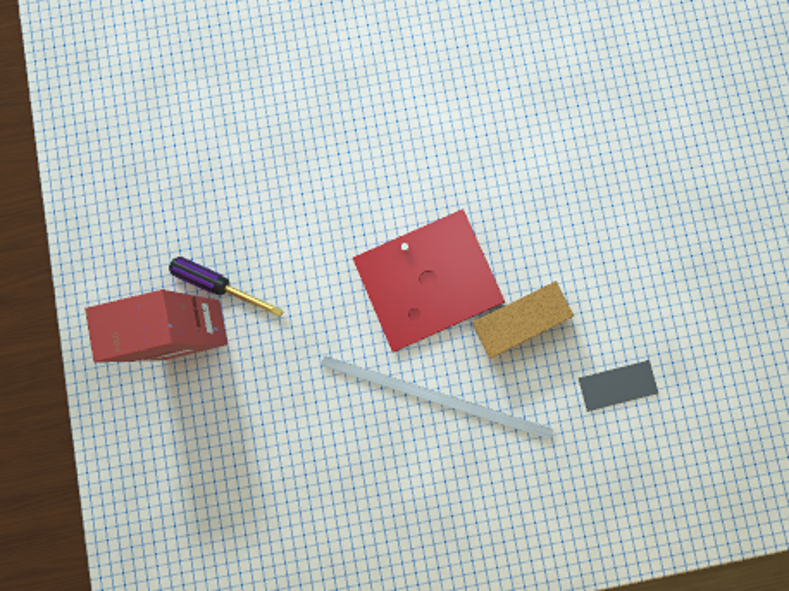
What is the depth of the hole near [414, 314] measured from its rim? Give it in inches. Around 0.2 inches.
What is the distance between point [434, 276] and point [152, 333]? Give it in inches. Around 10.8 inches.
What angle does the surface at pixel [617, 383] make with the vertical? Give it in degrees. Around 90 deg.
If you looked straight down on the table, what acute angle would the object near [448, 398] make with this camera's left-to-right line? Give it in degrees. Around 18 deg.
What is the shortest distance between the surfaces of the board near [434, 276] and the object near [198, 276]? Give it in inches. Around 3.3 inches.
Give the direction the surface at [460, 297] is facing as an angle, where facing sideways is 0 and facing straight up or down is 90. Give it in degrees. Around 90 deg.
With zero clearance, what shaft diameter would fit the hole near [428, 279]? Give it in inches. Around 0.7 inches.
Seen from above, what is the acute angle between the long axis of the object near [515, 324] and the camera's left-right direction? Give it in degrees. Around 26 deg.
